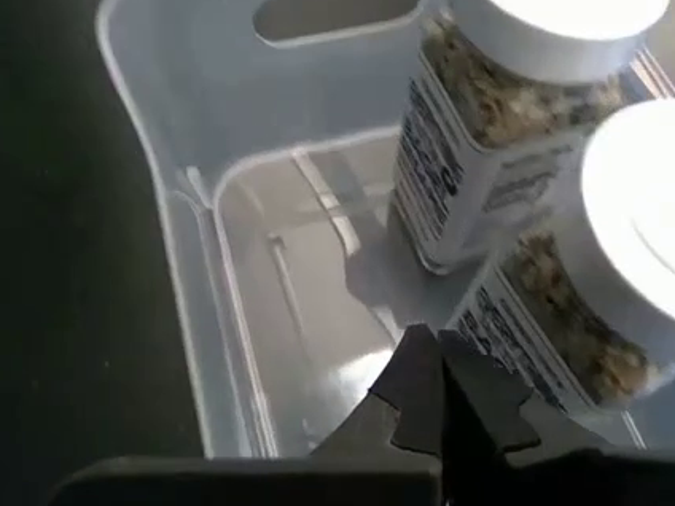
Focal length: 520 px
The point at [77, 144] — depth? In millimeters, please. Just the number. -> 219
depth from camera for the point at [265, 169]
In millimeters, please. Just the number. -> 207
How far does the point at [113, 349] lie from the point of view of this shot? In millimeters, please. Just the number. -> 180
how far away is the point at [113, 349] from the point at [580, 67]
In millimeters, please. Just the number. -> 164
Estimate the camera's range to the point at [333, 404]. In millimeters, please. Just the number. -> 167
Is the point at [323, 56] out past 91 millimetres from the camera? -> Yes
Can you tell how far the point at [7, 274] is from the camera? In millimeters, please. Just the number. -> 194
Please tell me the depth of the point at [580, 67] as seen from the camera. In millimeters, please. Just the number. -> 98
